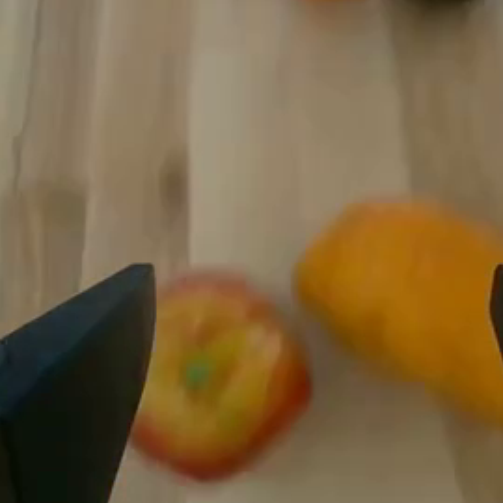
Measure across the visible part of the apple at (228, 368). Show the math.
True size: about 5.6 cm
Edge pixels: (207, 478), (245, 284)
Apparent size = sqrt((245 - 207)^2 + (478 - 284)^2) = 198 px
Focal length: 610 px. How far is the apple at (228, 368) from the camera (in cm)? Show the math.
Distance from the camera = focal length * true size / apparent size = 610 * 5.6 / 198 = 17.3 cm
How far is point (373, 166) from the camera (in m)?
0.247
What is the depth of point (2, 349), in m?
0.071
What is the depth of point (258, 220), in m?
0.243
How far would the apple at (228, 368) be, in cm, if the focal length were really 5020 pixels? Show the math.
Distance from the camera = focal length * true size / apparent size = 5020 * 5.6 / 198 = 142.0 cm
